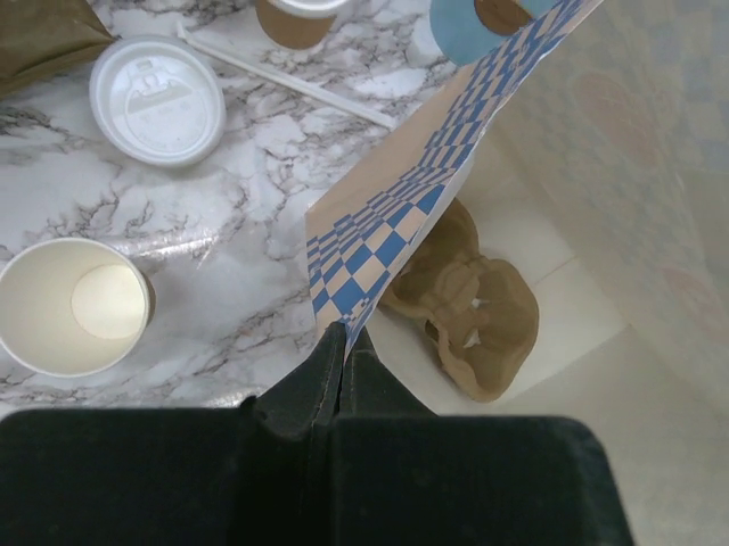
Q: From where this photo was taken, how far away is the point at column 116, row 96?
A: About 0.329m
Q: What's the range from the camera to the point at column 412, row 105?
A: About 0.435m
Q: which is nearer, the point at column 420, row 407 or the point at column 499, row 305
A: The point at column 420, row 407
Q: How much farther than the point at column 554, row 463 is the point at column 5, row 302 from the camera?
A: About 0.241m
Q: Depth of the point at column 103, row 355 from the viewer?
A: About 0.337m
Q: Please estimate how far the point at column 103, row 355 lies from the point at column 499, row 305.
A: About 0.319m
